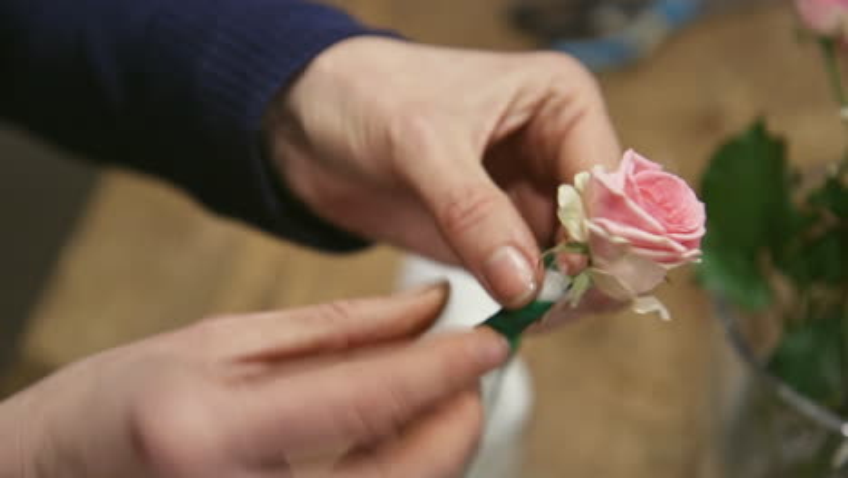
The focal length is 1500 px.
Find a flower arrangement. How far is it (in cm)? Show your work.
Position in the image: (616, 239)
Opposite edges: (502, 332), (685, 183)
Span in pixels = √((685 − 502)² + (332 − 183)²) = 236 px
True span ≈ 7.0 cm
Depth = focal length × true span / span in pixels = 1500 × 7.0 / 236 = 44.5 cm
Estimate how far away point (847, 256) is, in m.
0.566
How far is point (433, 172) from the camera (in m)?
0.534
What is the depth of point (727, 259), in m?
0.589
